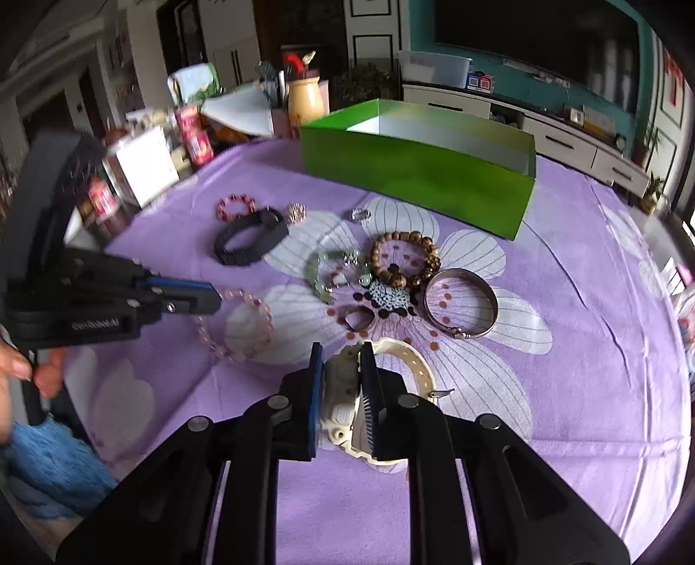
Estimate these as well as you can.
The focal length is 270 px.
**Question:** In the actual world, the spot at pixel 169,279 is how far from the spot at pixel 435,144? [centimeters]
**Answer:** around 43.0 centimetres

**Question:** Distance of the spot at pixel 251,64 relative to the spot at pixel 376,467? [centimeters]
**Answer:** around 303.4 centimetres

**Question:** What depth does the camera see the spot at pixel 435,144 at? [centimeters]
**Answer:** around 39.1 centimetres

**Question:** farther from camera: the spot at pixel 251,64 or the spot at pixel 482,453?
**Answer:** the spot at pixel 251,64

